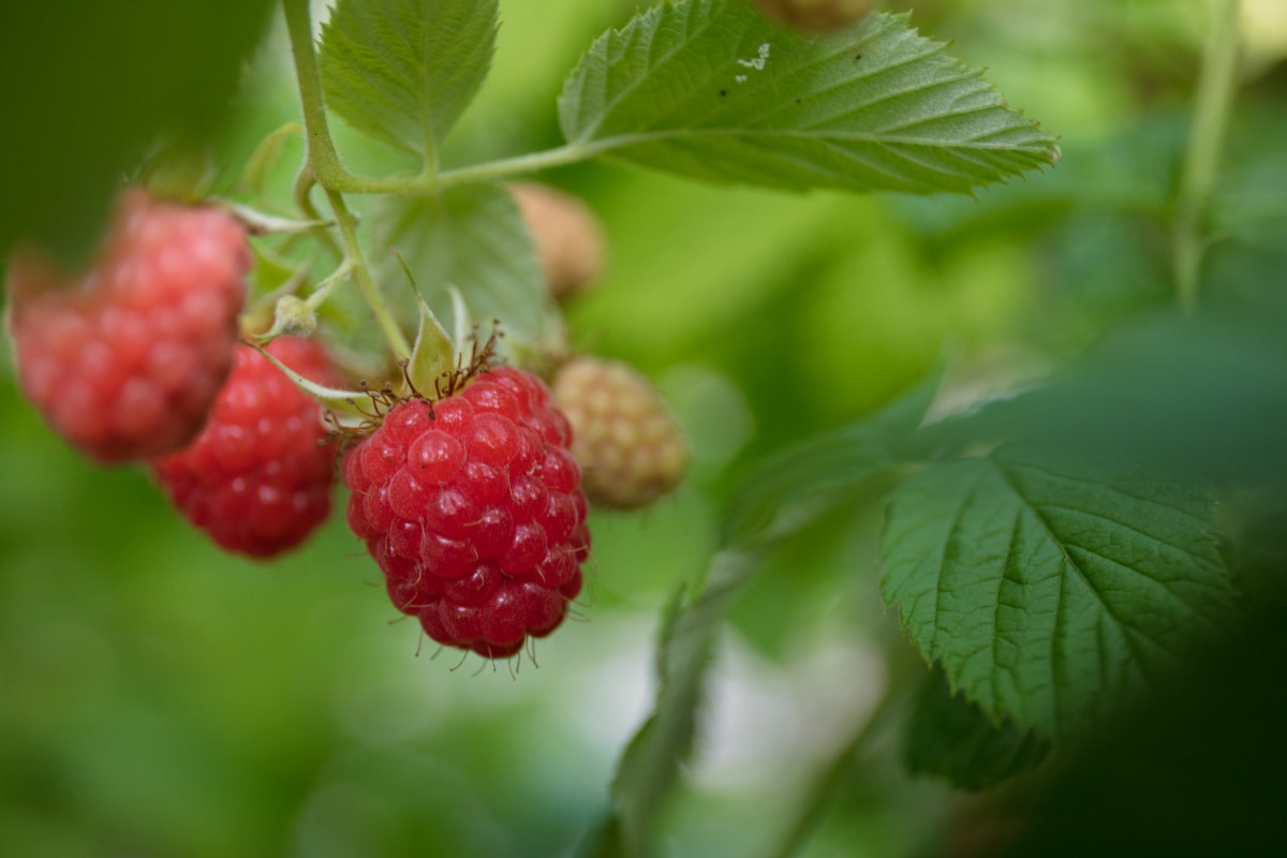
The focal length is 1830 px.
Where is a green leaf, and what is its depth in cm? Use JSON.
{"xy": [1051, 581], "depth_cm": 14.1}
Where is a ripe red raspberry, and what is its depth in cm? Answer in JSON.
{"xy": [475, 511], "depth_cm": 13.9}
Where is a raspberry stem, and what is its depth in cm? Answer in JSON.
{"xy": [366, 277], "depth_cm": 14.0}
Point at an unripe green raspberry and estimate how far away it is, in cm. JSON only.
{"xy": [619, 432], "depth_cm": 17.0}
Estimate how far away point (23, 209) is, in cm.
10.7
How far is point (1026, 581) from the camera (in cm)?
14.2
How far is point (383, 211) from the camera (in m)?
0.159
